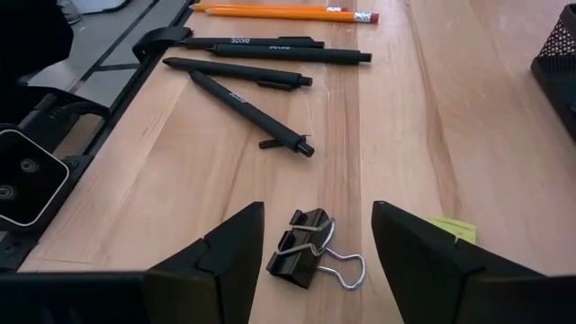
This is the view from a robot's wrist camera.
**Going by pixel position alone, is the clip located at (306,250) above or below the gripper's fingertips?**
below

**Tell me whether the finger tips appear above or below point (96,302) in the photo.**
above

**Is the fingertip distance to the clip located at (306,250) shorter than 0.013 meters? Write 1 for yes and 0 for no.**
0

